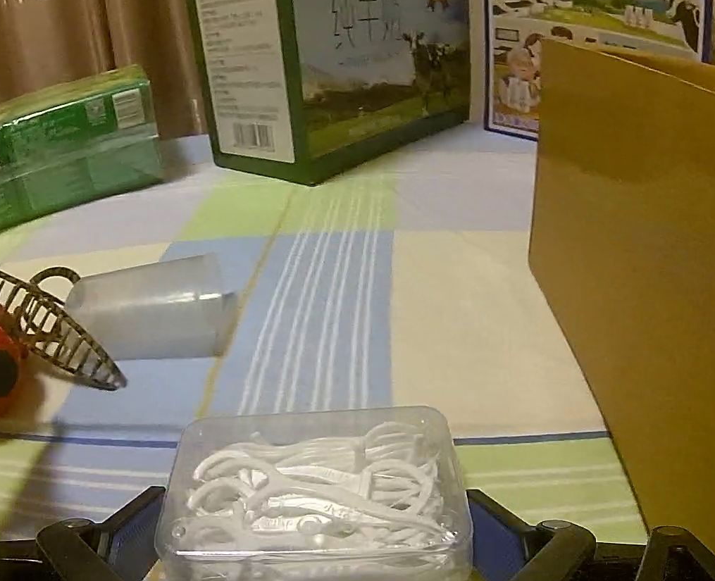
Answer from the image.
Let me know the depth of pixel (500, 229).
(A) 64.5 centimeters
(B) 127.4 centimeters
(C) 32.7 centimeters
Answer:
(C) 32.7 centimeters
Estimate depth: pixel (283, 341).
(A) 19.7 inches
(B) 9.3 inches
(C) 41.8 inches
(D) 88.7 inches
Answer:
(B) 9.3 inches
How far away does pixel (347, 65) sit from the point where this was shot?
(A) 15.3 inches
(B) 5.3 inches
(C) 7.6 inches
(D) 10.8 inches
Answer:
(A) 15.3 inches
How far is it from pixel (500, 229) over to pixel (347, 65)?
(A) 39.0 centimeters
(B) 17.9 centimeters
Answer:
(B) 17.9 centimeters
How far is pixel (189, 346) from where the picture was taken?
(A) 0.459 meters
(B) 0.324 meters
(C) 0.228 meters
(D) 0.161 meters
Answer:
(C) 0.228 meters
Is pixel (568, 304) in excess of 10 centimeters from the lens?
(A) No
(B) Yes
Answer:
(B) Yes
